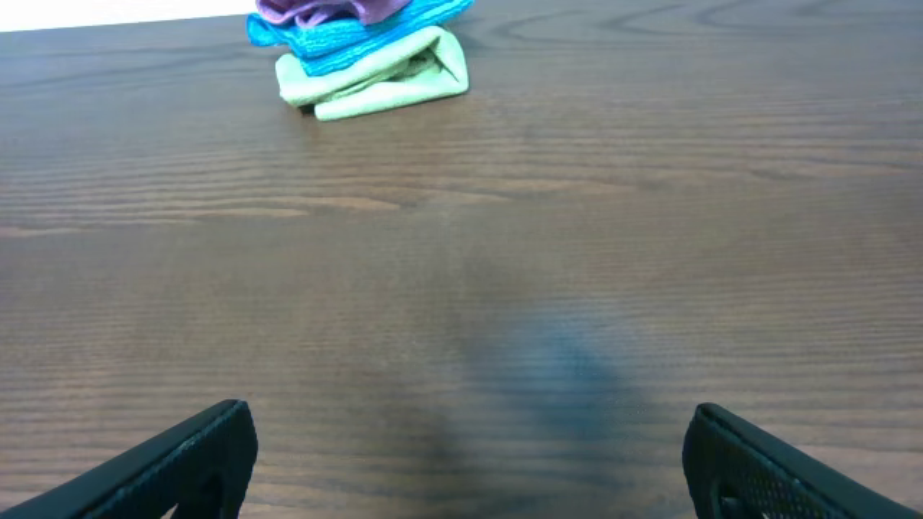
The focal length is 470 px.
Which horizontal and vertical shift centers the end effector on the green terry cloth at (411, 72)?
4.4 cm to the left, 4.1 cm up
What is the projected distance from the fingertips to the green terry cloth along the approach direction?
34.9 cm
